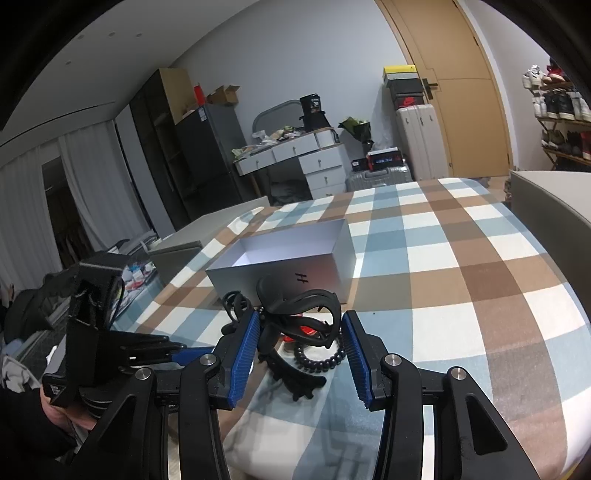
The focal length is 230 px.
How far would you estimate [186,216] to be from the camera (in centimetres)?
258.6

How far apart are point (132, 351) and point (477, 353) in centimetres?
29.2

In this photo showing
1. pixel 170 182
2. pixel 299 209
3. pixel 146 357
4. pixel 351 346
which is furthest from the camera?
pixel 170 182

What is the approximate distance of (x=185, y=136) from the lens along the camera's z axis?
1.912 m

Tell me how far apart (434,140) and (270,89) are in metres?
1.664

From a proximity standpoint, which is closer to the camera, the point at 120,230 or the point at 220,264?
the point at 220,264

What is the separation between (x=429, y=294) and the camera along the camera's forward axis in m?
0.208

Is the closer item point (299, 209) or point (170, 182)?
point (299, 209)

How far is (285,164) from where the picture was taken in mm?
2215

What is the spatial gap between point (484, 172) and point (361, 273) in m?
2.340

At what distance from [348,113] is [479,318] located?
219.6 centimetres

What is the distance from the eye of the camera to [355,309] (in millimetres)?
232

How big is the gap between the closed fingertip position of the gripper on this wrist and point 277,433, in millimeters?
97

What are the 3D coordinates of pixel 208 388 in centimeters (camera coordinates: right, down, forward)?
(-3.1, 4.4, 6.2)

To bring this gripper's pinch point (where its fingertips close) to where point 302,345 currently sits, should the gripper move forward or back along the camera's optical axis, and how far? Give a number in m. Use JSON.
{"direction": "forward", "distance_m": 0.076}

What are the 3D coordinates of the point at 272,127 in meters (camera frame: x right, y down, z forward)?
(-0.298, -1.306, 2.040)

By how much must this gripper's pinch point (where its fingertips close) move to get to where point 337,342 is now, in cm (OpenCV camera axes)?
(3.3, 4.3, 7.1)

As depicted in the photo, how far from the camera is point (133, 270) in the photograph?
1.026 m

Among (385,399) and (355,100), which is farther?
(355,100)

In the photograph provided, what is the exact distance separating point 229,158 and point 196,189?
61.1cm

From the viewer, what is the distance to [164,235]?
9.379 feet

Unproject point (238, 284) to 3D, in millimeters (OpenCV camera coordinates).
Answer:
(-83, 37, 291)

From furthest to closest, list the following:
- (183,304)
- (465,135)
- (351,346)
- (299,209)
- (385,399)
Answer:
(465,135), (299,209), (183,304), (351,346), (385,399)

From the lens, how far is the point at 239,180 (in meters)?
2.096

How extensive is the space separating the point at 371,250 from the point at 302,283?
13.6 cm

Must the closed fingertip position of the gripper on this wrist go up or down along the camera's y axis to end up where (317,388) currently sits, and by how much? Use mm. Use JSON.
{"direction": "down", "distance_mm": 70}

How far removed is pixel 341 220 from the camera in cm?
29.6
